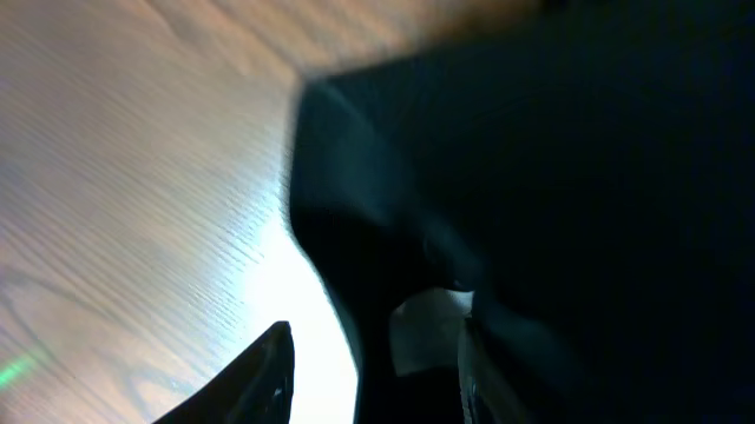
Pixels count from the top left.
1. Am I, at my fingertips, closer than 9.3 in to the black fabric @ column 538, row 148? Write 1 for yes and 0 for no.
1
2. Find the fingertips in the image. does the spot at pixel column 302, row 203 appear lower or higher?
higher
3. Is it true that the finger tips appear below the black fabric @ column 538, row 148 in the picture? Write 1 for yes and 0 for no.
1
